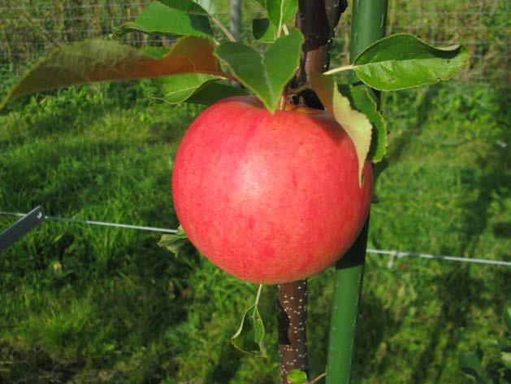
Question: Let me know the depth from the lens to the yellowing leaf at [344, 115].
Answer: ~35.6 centimetres.

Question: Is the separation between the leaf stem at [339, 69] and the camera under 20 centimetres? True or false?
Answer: False.

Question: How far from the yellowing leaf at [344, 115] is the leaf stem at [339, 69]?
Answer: ~3.9 centimetres.

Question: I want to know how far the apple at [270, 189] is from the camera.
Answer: ~36.5 centimetres.

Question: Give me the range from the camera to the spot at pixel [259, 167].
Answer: ~36.4 centimetres.

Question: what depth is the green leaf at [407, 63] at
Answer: ~38.4 centimetres.

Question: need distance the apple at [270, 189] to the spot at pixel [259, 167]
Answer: ~1.0 centimetres.

